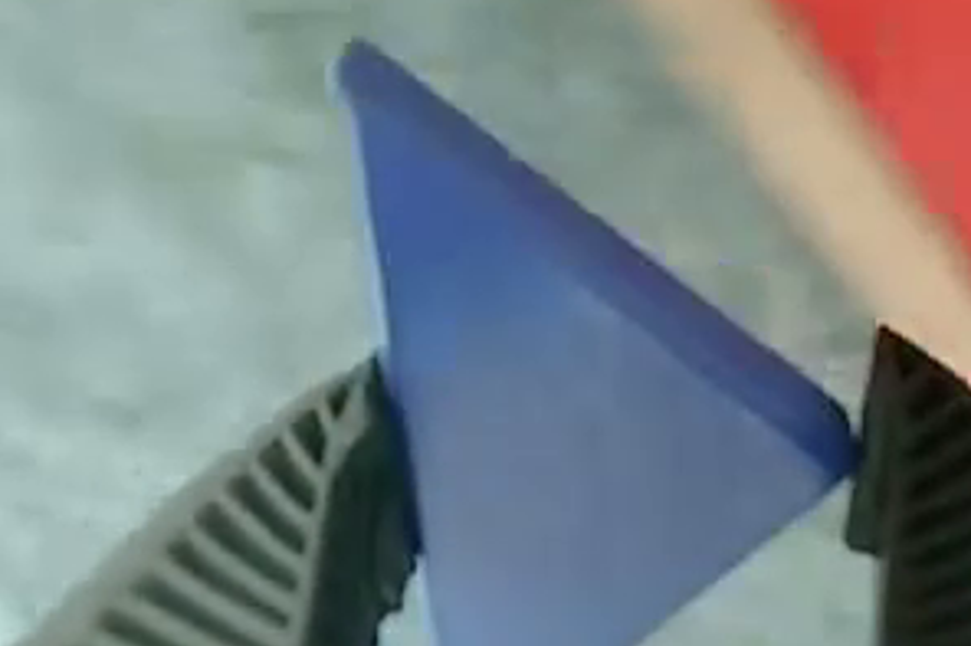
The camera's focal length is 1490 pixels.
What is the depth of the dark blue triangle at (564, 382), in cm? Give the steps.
Real size: about 2.9 cm
Endpoints: (393, 413), (765, 347)
Apparent size = sqrt((765 - 393)^2 + (413 - 347)^2) = 378 px
Distance = focal length * real size / apparent size = 1490 * 2.9 / 378 = 11.4 cm
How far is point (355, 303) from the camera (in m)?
0.164
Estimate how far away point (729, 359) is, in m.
0.112
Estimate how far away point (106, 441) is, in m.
0.173
